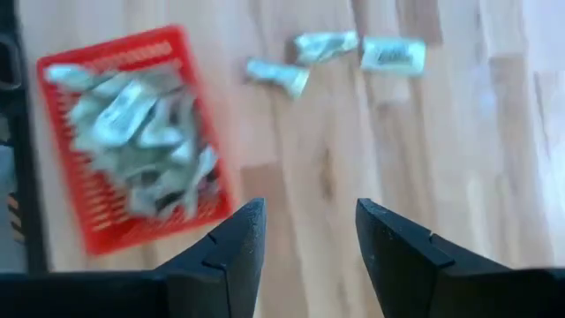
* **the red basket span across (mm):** 112
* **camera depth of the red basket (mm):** 230
